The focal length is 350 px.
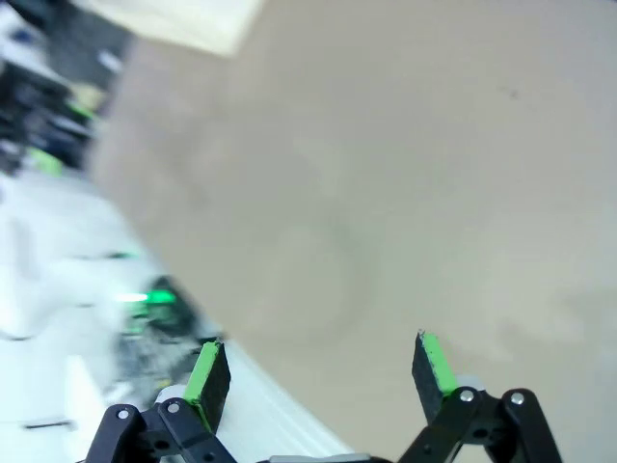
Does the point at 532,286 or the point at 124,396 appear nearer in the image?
the point at 532,286

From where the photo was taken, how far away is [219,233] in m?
0.486

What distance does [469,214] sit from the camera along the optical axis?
309 mm

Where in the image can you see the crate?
(183, 18)

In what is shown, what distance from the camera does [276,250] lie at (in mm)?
428

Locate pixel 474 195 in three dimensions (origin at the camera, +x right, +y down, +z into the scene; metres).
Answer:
(0.159, -0.037, 0.307)

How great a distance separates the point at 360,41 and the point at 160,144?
39.7cm

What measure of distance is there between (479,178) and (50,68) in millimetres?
1503

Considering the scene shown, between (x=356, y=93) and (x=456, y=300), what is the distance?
0.253 metres

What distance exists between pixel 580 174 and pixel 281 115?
35.6cm

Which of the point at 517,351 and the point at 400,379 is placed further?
the point at 400,379

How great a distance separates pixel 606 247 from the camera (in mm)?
232

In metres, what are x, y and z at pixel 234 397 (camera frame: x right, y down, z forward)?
(-0.144, 0.324, 0.635)

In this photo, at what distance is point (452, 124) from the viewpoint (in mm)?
322

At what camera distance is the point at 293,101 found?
431 millimetres

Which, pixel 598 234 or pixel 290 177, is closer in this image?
pixel 598 234

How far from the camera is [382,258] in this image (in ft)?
1.164

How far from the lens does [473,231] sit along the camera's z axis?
1.002 feet
